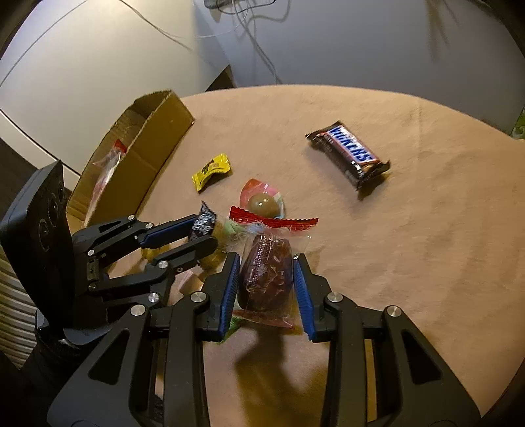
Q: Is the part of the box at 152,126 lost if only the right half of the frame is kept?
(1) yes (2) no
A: (1)
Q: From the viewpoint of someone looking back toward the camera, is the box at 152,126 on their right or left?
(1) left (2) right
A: (2)
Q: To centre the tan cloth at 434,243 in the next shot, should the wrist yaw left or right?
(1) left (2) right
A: (2)
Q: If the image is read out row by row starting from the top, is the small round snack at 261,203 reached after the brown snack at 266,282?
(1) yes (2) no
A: (2)
